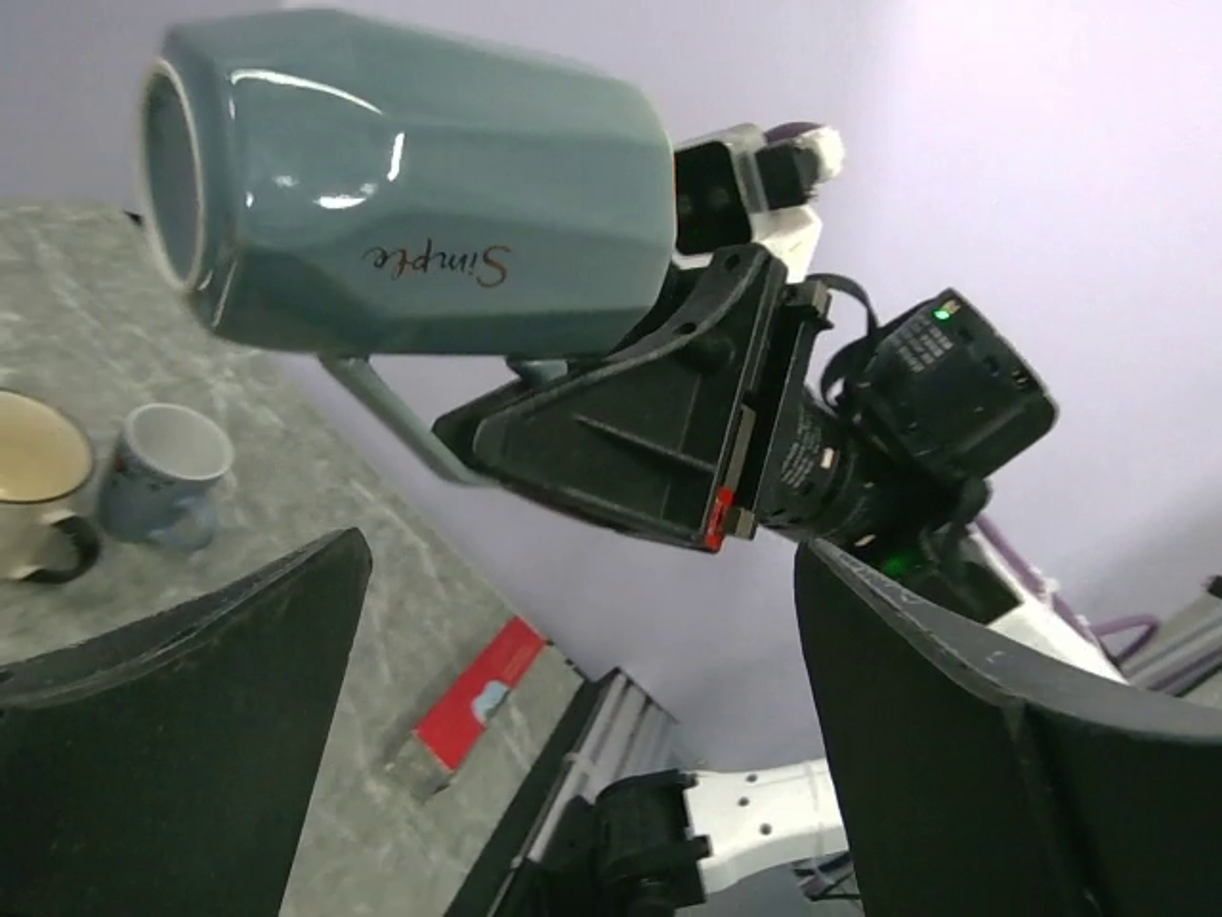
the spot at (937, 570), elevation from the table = 40.7 cm
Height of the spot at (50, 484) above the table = 7.8 cm
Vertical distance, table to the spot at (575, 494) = 37.4 cm
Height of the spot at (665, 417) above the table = 39.9 cm
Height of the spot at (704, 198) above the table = 44.6 cm
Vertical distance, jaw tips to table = 39.3 cm
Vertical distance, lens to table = 46.6 cm
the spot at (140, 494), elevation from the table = 5.8 cm
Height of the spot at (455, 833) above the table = 0.0 cm
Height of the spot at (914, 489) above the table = 42.3 cm
